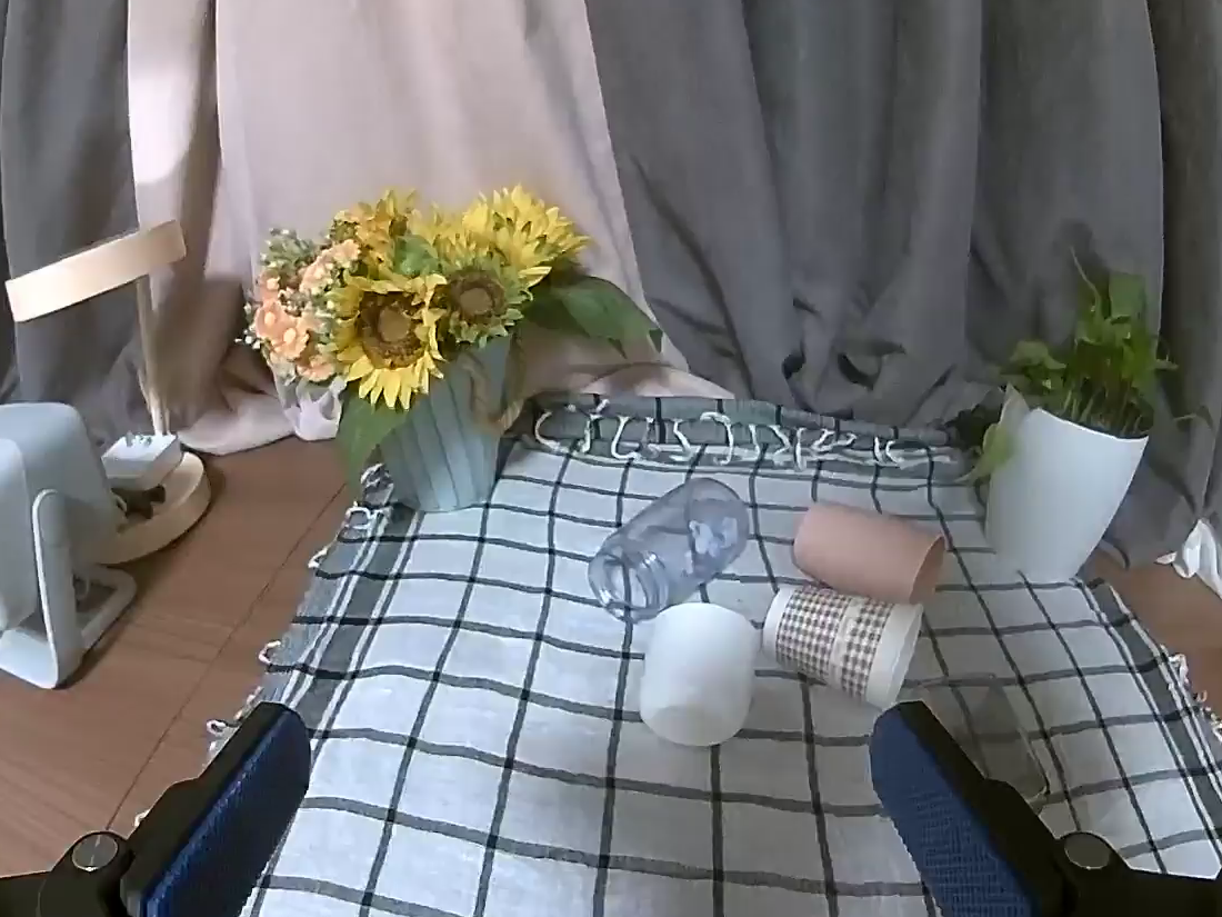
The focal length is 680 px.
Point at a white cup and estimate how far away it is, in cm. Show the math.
Position in the image: (699, 674)
Endpoints: (694, 746), (703, 602)
Size in the image = √((703 - 694)² + (746 - 602)²) = 144 px
Physical size ≈ 8.3 cm
Distance from the camera = focal length × physical size / size in the image = 680 × 8.3 / 144 = 39.2 cm
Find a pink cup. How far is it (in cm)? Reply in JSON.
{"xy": [868, 551], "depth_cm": 45.7}
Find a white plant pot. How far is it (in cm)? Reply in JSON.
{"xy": [1060, 477], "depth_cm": 44.9}
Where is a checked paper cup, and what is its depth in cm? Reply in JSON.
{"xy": [840, 644], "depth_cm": 38.8}
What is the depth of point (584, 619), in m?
0.48
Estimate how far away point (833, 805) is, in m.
0.34
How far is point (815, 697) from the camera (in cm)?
41.2
